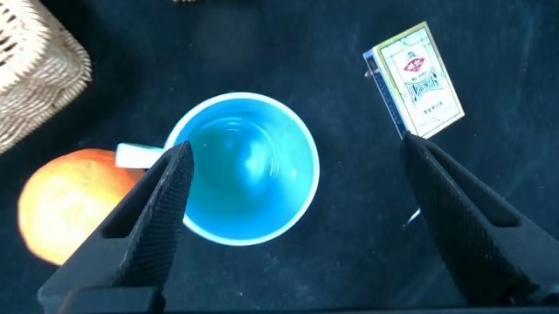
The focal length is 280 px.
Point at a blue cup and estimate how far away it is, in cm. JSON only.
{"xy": [255, 181], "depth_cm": 22.4}
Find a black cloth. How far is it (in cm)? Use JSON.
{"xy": [179, 53], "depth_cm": 22.5}
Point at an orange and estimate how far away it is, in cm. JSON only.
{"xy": [74, 190], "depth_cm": 14.9}
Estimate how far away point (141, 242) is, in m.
0.075
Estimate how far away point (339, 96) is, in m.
0.257
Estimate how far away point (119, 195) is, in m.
0.157
